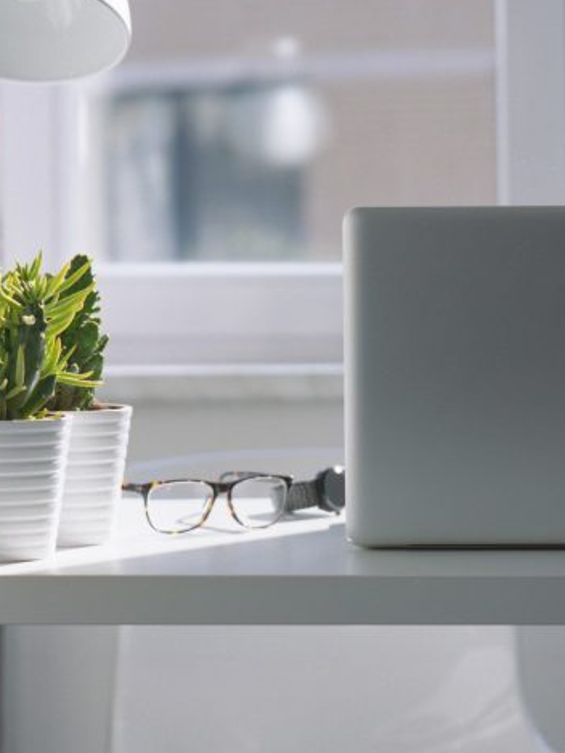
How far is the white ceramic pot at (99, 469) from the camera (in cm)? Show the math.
Opposite edges: (99, 405), (89, 547)
Actual size ≈ 10.3 cm
Apparent size = √((99 - 89)² + (547 - 405)²) = 142 px
Focal length ≈ 1660 px
Distance = focal length × actual size / apparent size = 1660 × 10.3 / 142 = 120.4 cm
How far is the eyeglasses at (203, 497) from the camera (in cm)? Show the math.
Opposite edges: (127, 489), (290, 477)
Actual size ≈ 13.4 cm
Apparent size = √((290 - 127)² + (489 - 477)²) = 163 px
Distance = focal length × actual size / apparent size = 1660 × 13.4 / 163 = 136.5 cm
